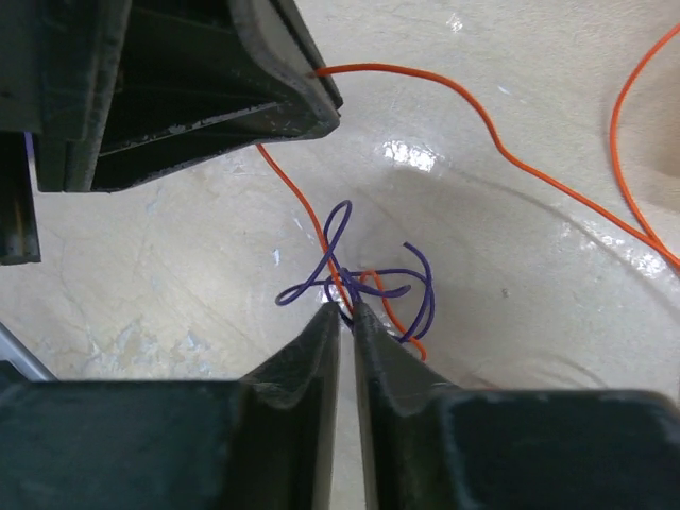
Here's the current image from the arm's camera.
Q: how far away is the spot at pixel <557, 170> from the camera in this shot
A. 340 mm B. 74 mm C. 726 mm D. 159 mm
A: D. 159 mm
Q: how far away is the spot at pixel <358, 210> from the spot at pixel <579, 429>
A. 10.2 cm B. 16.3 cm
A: B. 16.3 cm
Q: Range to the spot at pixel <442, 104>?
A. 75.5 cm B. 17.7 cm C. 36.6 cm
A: B. 17.7 cm
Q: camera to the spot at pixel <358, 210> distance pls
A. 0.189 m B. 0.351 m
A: A. 0.189 m
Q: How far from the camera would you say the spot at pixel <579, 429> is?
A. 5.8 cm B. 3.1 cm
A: B. 3.1 cm
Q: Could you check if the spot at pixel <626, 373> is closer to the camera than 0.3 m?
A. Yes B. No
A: A. Yes
